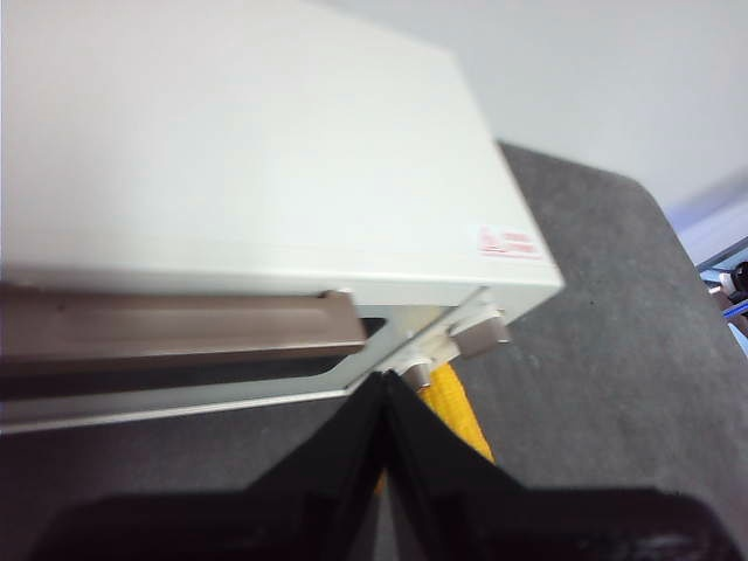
- How much do the fingers need to go left or right to get in line with the oven near (256,175)?
- left by 0.055 m
- Say the depth of the oven near (256,175).
- 0.228 m
